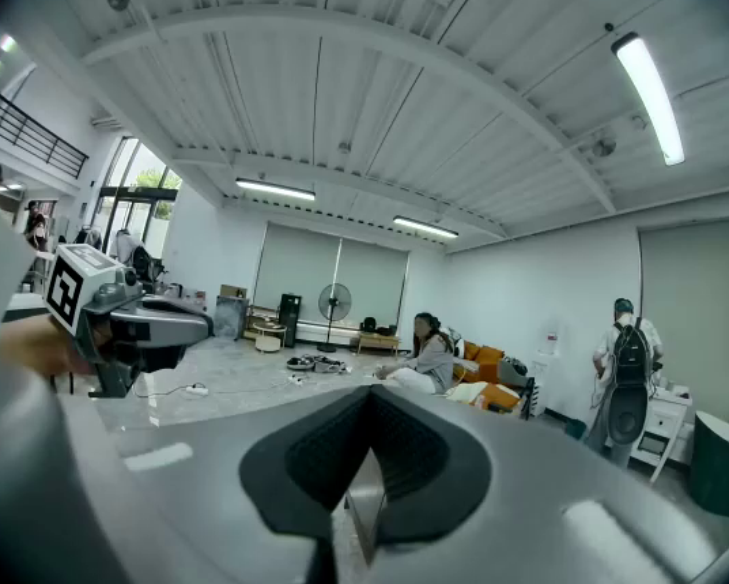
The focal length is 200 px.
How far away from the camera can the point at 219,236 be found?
4.127 m

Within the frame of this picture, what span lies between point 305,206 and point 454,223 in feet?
10.494

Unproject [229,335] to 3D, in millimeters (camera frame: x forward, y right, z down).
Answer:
(3687, -2714, 891)

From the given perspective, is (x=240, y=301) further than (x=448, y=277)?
No

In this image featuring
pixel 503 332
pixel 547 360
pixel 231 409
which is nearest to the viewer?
pixel 231 409

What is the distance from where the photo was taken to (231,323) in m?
3.709

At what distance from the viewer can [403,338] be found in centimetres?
523.3

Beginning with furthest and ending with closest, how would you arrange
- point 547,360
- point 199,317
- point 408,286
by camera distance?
1. point 408,286
2. point 547,360
3. point 199,317

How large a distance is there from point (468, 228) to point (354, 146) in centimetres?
294.3

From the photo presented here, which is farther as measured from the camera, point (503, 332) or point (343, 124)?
point (503, 332)

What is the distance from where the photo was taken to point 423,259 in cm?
529.6

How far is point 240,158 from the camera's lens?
2323mm

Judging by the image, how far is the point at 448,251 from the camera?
523.0cm

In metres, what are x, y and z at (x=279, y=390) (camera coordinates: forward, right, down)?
(2.366, -1.069, 1.238)

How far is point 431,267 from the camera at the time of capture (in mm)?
5339

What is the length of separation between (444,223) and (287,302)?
3.592m

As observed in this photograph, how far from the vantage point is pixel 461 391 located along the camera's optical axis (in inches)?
97.87

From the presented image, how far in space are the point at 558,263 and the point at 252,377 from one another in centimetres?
482.2

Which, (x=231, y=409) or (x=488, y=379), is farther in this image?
(x=488, y=379)

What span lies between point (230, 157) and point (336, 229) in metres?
2.883

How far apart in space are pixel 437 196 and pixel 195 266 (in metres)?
5.252

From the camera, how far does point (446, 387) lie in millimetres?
1843

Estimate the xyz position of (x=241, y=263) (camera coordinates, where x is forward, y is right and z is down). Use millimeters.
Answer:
(4301, -2827, -637)
